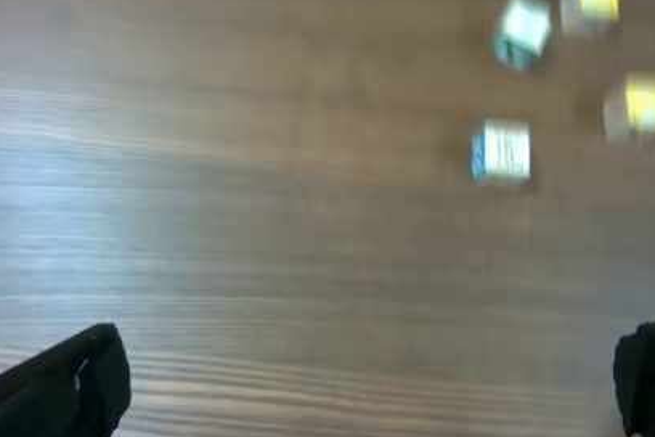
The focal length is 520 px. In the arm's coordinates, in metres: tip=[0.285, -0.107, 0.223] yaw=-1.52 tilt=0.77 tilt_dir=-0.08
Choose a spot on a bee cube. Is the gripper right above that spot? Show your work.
Bee cube: pixel (638, 108)
Where the gripper would land: (329, 336)
Error right in the image ≈ 0.205 m
Error up in the image ≈ 0.150 m
Image right, in the arm's axes = (cos(yaw), sin(yaw)) = (cos(-1.52), sin(-1.52)) = (0.051, -0.999)
Image up, in the arm's axes = (-sin(yaw), cos(yaw)) = (0.999, 0.051)
Move = error right × image right + error up × image up = 0.205 × (0.051, -0.999) + 0.150 × (0.999, 0.051) = (0.160, -0.197) m
Goal = tip + move = (0.285, -0.107) + (0.160, -0.197) = (0.445, -0.304) m
Distance to move = √(0.160² + (-0.197)²) = 0.254 m
Lined up (within 0.02 m)? 0.254 ≥ 0.02, so no
